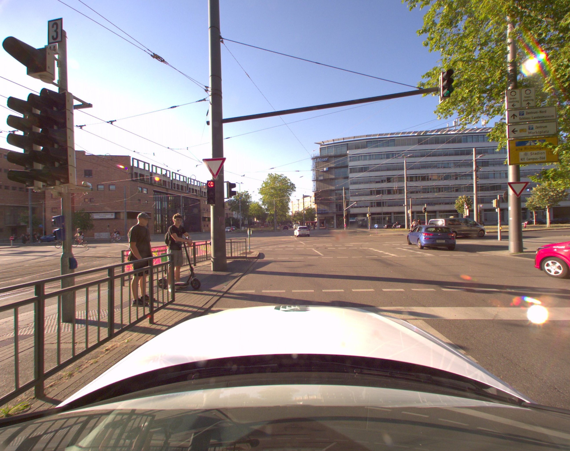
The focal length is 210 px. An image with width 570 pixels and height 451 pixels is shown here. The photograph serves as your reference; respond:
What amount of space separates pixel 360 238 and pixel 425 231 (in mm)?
8931

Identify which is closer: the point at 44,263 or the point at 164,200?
the point at 44,263

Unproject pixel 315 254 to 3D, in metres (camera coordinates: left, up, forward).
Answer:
(-1.40, -1.56, 11.31)

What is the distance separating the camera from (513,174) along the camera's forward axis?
57139mm

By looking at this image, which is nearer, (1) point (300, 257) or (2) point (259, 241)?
(1) point (300, 257)

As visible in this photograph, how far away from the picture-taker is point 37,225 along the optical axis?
45971 mm

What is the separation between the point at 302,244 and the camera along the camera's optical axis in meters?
16.6

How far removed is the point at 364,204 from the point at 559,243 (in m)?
55.4

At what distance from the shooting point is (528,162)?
999cm

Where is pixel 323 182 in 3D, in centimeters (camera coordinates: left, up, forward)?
(-1044, 1242, 6381)

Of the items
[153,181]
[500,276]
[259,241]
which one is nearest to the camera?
[500,276]

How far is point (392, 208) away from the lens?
58181 millimetres

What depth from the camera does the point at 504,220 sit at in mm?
57808

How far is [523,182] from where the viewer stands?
10.1 metres

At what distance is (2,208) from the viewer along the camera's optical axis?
168ft

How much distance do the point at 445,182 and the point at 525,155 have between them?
56.9m

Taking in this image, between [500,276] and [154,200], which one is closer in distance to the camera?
[500,276]

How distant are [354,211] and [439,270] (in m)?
54.9

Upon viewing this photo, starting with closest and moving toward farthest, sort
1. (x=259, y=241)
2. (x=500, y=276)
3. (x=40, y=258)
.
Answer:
1. (x=500, y=276)
2. (x=40, y=258)
3. (x=259, y=241)

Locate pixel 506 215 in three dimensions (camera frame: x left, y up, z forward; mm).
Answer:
(-58563, 2287, 57384)

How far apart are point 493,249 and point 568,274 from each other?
6.81 m

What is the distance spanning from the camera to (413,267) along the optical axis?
299 inches

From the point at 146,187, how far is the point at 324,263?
6566cm
